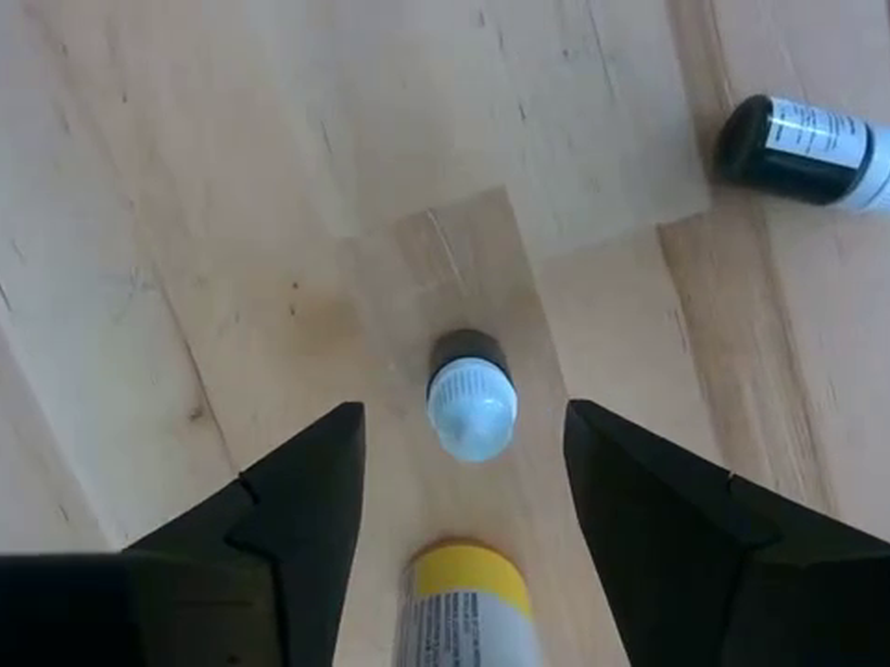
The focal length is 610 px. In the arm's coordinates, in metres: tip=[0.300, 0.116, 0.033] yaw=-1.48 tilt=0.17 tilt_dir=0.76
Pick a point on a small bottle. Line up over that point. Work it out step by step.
Small bottle: pixel (805, 154)
Spot straight below the gripper: (481, 430)
Offset right in the picture ≈ 0.062 m
Offset up in the picture ≈ 0.050 m
Picture right, in the arm's axes = (cos(yaw), sin(yaw)) = (cos(-1.48), sin(-1.48)) = (0.091, -0.996)
Picture up, in the arm's axes = (-sin(yaw), cos(yaw)) = (0.996, 0.091)
Move = offset right × picture right + offset up × picture up = 0.062 × (0.091, -0.996) + 0.050 × (0.996, 0.091) = (0.055, -0.057) m
Target = tip + move = (0.300, 0.116) + (0.055, -0.057) = (0.355, 0.059) m
Length of the move = √(0.055² + (-0.057)²) = 0.079 m
Lined up before the move (within 0.02 m)? 0.079 ≥ 0.02, so no
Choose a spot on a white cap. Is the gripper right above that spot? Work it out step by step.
White cap: pixel (471, 391)
Spot straight below the gripper: (481, 430)
Offset right in the picture ≈ -0.002 m
Offset up in the picture ≈ 0.005 m
Picture right, in the arm's axes = (cos(yaw), sin(yaw)) = (cos(-1.48), sin(-1.48)) = (0.091, -0.996)
Picture up, in the arm's axes = (-sin(yaw), cos(yaw)) = (0.996, 0.091)
Move = offset right × picture right + offset up × picture up = -0.002 × (0.091, -0.996) + 0.005 × (0.996, 0.091) = (0.005, 0.002) m
Target = tip + move = (0.300, 0.116) + (0.005, 0.002) = (0.305, 0.118) m
Length of the move = √(0.005² + 0.002²) = 0.005 m
Lined up (within 0.02 m)? 0.005 < 0.02, so yes
